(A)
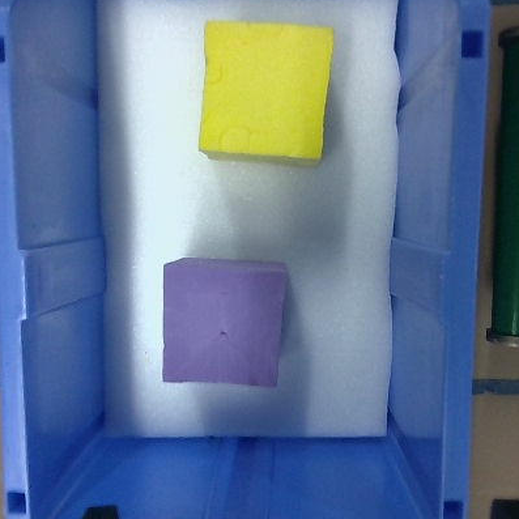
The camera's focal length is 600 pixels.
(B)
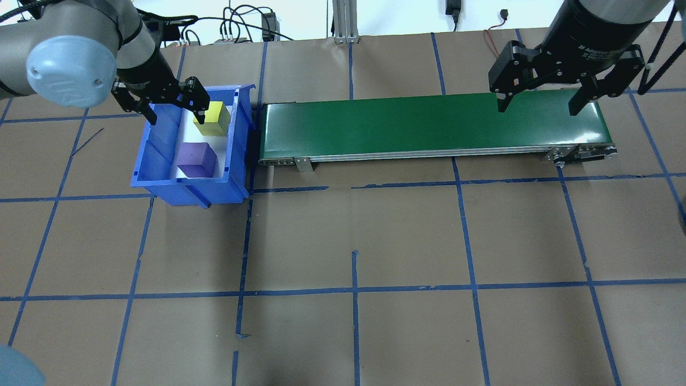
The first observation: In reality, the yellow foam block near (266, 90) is 0.058 metres wide.
